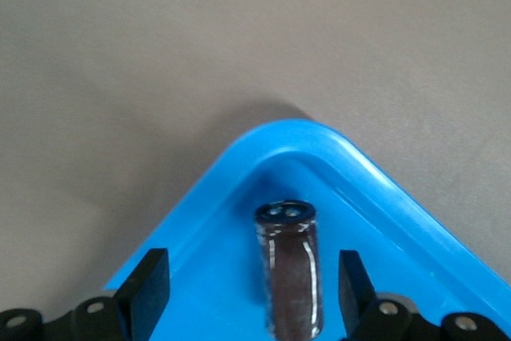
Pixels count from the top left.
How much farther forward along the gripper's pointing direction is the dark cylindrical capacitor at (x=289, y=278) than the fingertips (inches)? About 0.2 inches
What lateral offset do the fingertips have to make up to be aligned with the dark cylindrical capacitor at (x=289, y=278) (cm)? 1.6 centimeters right
